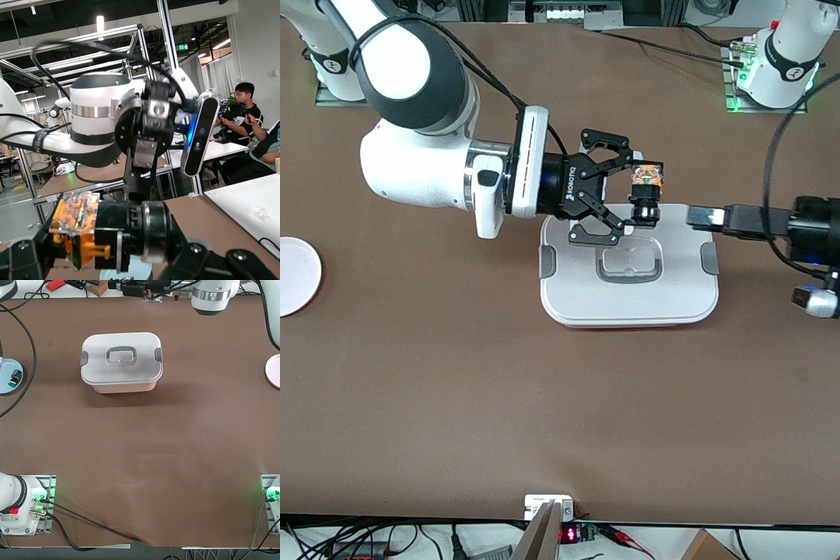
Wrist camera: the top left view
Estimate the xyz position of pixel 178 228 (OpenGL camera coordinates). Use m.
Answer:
(0.023, -0.053, -0.135)

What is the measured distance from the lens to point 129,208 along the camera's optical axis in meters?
0.13

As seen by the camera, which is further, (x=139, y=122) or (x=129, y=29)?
(x=129, y=29)

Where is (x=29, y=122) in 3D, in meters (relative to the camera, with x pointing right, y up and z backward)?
(-0.209, 0.033, -0.417)

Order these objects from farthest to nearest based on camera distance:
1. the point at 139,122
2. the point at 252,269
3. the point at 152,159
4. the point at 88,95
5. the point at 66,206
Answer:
the point at 88,95, the point at 152,159, the point at 139,122, the point at 66,206, the point at 252,269

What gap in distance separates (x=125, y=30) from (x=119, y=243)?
2023 millimetres

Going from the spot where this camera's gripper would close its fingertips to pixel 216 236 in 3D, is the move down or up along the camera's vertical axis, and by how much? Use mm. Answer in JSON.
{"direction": "down", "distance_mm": 325}

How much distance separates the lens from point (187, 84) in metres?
0.32

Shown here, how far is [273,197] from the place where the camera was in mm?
1120

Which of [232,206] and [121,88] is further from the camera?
[232,206]

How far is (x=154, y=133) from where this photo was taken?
28.6 cm

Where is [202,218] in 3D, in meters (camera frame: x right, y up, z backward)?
(0.293, -0.366, -1.068)

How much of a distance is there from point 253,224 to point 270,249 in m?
0.16

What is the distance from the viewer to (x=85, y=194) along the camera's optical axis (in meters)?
0.14

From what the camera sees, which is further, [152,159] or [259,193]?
[259,193]

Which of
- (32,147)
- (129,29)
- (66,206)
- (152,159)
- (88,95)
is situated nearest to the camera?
(66,206)

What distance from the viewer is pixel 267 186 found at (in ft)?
4.11

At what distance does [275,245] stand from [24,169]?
5.912 ft

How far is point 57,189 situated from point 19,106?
1708 mm

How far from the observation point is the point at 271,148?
2077mm

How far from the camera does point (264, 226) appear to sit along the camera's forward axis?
914 mm

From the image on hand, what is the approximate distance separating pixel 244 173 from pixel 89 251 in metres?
2.28

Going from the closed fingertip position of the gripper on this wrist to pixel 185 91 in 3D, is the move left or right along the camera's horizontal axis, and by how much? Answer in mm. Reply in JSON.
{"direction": "right", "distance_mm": 80}

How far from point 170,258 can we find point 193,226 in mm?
962

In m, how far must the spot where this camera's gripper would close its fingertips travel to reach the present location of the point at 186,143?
0.18

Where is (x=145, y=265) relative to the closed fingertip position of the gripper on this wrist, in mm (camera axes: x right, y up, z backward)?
(38, -386, -634)

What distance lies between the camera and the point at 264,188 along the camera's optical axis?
1236 millimetres
